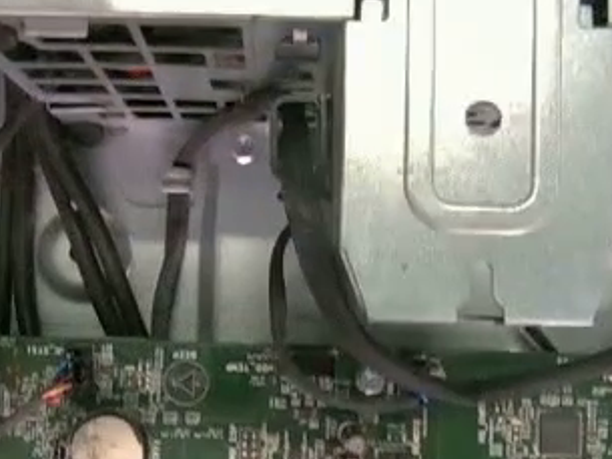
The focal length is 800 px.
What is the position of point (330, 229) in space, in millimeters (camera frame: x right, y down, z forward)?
(4, 0, 148)

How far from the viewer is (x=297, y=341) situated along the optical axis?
22.6 centimetres

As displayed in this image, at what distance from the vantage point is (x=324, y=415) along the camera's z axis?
217 millimetres

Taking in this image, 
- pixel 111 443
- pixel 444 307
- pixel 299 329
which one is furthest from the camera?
pixel 299 329

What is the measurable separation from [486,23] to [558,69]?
0.049 feet

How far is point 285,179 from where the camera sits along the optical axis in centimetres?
15.4

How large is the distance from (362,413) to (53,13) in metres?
0.131

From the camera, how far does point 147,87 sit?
0.193 metres

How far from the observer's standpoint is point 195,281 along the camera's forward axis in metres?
0.232

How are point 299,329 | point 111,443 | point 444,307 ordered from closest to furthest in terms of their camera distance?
point 444,307 < point 111,443 < point 299,329

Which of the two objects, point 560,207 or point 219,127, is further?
point 219,127

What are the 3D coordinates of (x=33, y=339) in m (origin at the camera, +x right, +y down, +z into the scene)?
(-0.076, 0.031, 0.214)

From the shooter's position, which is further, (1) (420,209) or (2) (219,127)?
(2) (219,127)

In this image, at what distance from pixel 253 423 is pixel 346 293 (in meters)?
0.079

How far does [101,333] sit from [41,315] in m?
0.019

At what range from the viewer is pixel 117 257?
228 millimetres

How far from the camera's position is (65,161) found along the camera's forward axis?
223 millimetres

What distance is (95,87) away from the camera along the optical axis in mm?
192

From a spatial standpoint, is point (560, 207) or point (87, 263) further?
point (87, 263)

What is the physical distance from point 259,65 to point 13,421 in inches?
4.32

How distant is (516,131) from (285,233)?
3.97 inches

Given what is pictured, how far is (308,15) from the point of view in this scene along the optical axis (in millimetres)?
143

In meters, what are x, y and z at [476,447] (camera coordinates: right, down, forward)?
(0.046, 0.060, 0.218)
